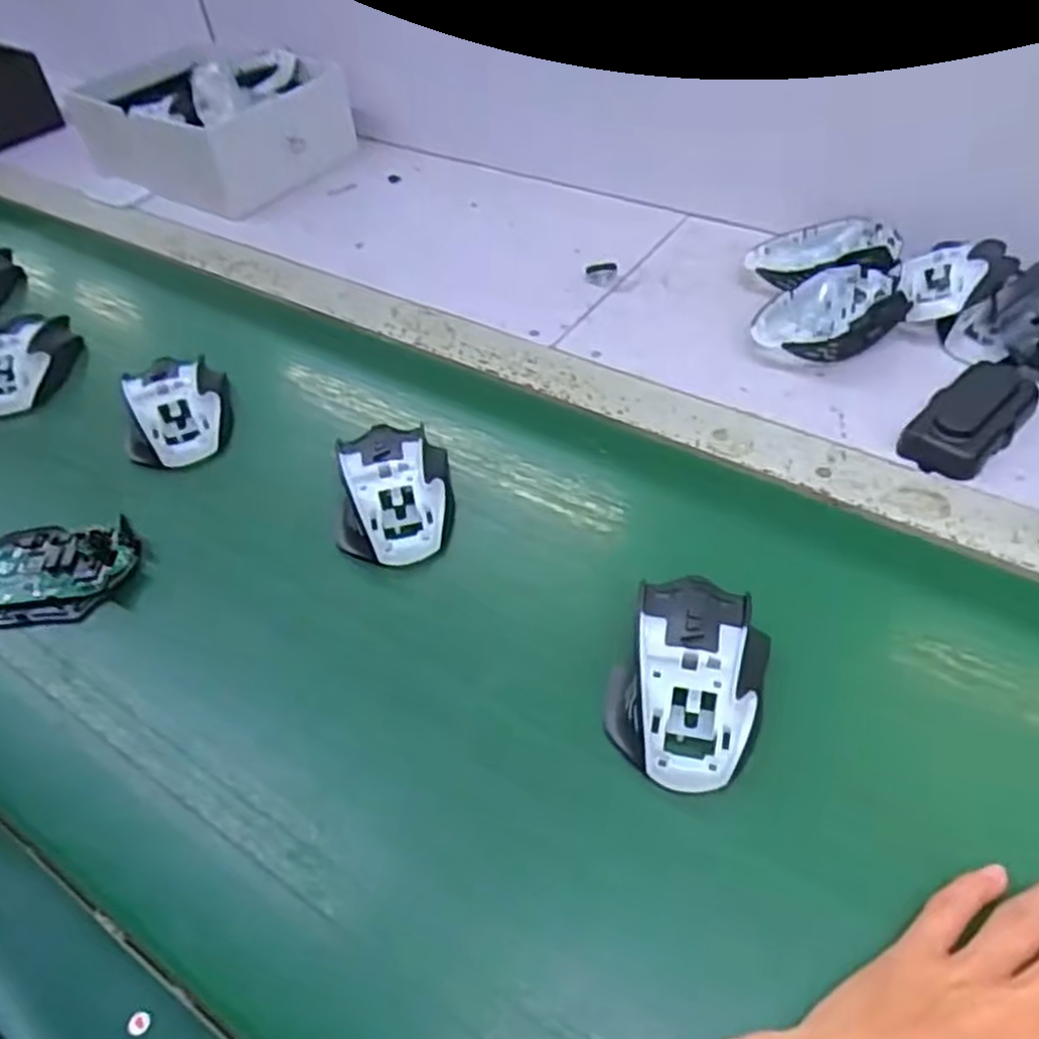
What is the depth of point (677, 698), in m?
0.382
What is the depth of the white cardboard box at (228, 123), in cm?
86.9
